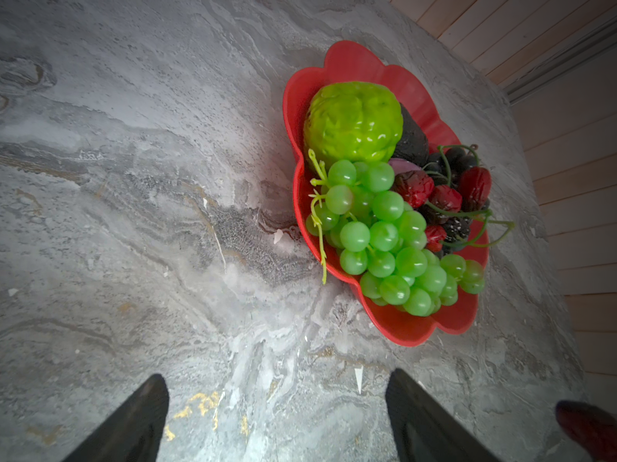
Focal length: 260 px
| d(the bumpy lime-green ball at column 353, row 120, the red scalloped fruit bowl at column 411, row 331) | 15.0 cm |
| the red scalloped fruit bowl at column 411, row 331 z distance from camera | 20.2 cm |
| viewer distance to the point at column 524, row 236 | 51.2 cm |
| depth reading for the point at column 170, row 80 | 18.8 cm |
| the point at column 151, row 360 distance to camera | 14.0 cm |
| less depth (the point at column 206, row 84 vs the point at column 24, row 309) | The point at column 24, row 309 |
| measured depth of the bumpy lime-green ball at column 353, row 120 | 18.8 cm |
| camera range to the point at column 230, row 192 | 19.5 cm |
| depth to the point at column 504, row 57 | 62.0 cm |
